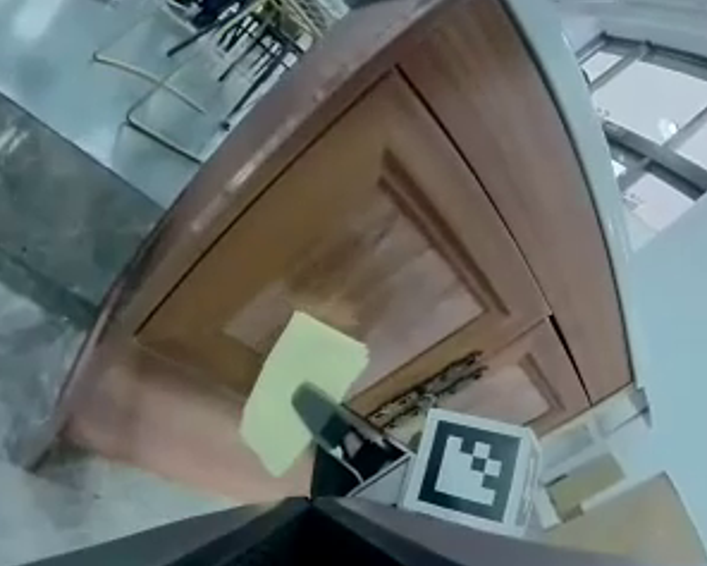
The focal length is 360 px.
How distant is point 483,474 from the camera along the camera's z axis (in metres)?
0.189

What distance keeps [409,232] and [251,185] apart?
118 mm

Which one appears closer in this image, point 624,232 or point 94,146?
point 624,232

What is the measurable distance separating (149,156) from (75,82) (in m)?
0.256

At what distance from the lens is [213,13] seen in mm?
2448

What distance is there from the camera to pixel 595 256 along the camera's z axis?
303 mm

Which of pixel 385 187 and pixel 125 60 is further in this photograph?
pixel 125 60

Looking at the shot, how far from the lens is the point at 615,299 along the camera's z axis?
34.4 cm

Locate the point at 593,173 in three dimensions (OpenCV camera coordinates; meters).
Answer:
(0.180, -0.084, 0.249)

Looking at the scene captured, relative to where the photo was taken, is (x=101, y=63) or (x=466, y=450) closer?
(x=466, y=450)

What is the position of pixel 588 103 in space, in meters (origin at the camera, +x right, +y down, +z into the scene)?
(0.159, -0.122, 0.217)

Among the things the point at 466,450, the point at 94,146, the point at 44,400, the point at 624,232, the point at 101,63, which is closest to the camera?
the point at 466,450

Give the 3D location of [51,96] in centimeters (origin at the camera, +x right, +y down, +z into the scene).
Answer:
(-53.8, -36.5, 49.8)

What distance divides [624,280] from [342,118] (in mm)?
310

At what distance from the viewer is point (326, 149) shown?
0.710 ft

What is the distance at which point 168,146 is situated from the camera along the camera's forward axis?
736 millimetres

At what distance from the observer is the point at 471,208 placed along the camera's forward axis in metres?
0.260

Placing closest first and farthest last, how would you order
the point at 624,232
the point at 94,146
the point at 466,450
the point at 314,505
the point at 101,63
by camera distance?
the point at 314,505, the point at 466,450, the point at 624,232, the point at 94,146, the point at 101,63

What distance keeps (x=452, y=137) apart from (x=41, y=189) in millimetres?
668

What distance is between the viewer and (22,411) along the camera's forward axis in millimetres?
406

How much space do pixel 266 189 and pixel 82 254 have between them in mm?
585

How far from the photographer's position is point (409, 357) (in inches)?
13.84

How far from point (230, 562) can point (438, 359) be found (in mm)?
315
